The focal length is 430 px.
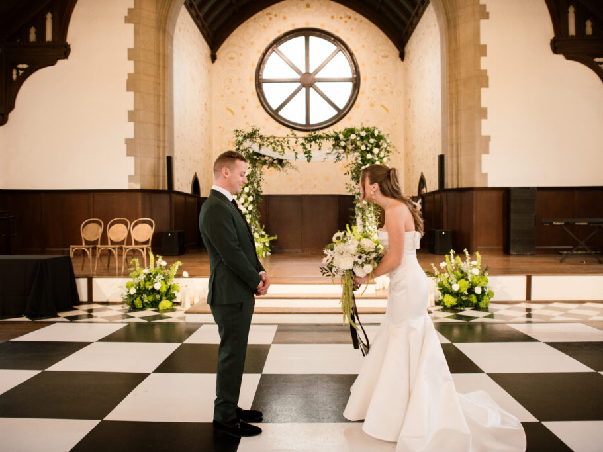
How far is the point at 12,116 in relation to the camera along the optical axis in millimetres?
8915

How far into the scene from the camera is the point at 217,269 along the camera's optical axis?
2144 millimetres

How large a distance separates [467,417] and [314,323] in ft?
8.46

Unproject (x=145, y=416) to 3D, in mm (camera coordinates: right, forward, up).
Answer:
(-876, 2439, -1073)

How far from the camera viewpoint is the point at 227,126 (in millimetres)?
12550

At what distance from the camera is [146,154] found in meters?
8.84

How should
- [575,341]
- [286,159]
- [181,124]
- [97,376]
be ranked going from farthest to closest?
[181,124]
[286,159]
[575,341]
[97,376]

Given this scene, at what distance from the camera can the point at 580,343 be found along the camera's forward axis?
3826 millimetres

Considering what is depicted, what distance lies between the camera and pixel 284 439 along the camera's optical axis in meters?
2.19

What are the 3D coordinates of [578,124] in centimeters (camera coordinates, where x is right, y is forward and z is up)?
(557, 874, 205)

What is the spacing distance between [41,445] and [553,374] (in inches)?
127

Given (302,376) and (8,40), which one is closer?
(302,376)

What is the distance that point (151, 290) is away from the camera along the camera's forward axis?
5.51 metres

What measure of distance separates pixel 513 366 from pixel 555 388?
420 mm

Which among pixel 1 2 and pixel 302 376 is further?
pixel 1 2

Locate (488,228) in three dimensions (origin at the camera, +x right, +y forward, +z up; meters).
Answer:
(3.75, 8.74, -0.05)

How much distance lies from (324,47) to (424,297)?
461 inches

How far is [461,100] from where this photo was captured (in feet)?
28.7

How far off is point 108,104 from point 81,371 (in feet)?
23.2

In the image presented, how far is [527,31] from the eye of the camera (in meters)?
8.73

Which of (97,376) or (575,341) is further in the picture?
(575,341)

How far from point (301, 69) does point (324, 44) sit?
0.98m

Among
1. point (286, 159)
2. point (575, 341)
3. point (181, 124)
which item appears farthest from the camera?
point (181, 124)
